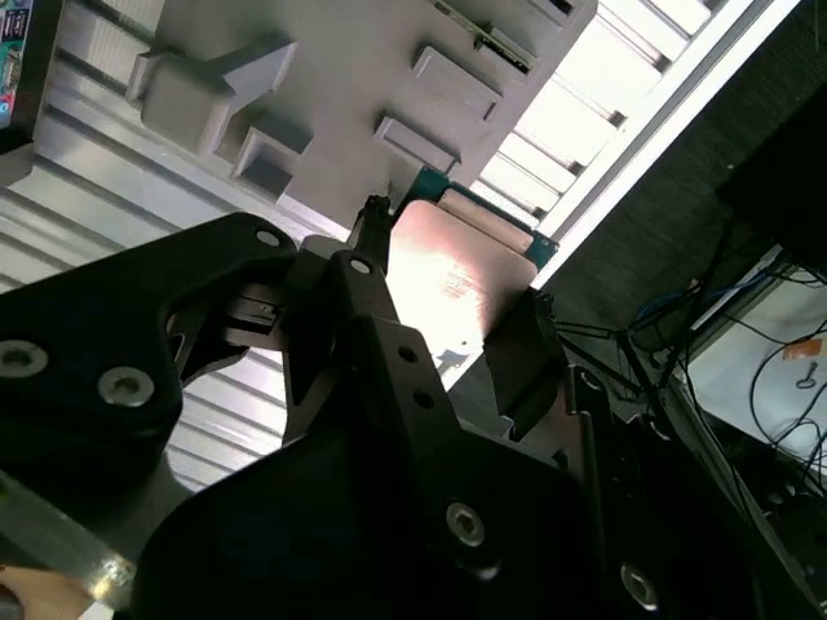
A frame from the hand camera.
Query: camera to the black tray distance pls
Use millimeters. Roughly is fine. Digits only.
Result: 329
